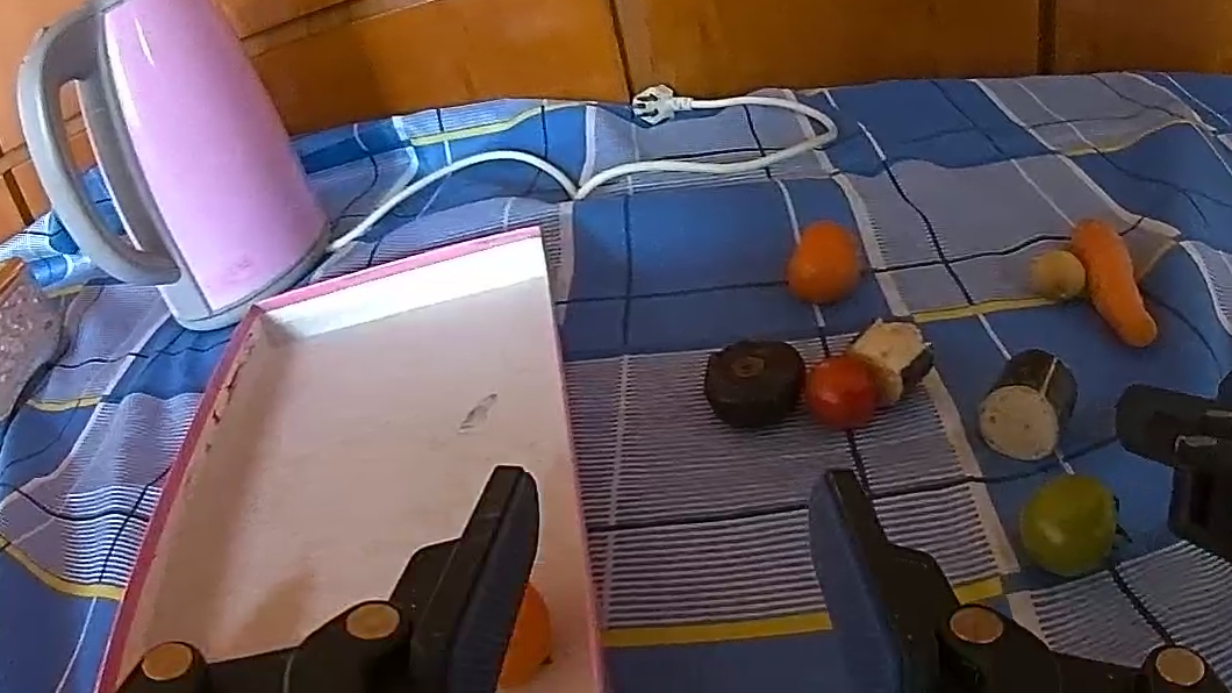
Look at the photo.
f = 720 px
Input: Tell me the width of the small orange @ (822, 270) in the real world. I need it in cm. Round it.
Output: 3 centimetres.
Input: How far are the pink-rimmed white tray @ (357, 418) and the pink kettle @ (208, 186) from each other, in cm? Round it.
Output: 20 centimetres.
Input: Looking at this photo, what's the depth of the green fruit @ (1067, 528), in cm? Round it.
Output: 19 centimetres.
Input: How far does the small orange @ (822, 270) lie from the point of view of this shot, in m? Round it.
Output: 0.34 metres.
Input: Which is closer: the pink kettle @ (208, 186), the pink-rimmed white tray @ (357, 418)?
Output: The pink-rimmed white tray.
